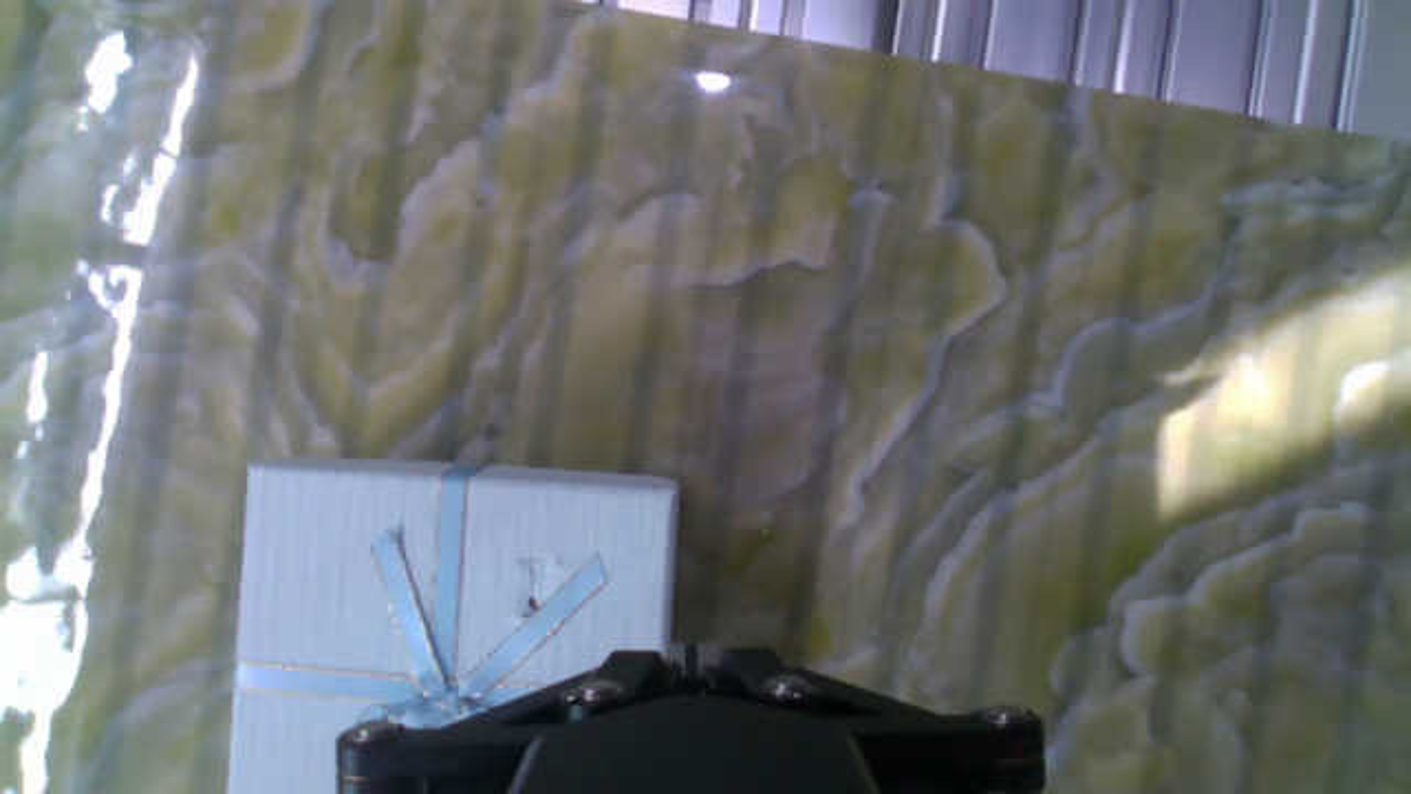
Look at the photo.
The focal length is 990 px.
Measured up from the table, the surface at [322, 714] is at 7 centimetres.
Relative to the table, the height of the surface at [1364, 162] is 0 centimetres.
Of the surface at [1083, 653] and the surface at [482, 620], the surface at [1083, 653] is lower.
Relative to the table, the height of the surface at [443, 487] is 7 centimetres.
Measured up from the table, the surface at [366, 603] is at 8 centimetres.
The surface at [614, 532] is 7 centimetres above the table.
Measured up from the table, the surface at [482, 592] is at 7 centimetres.
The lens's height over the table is 42 centimetres.
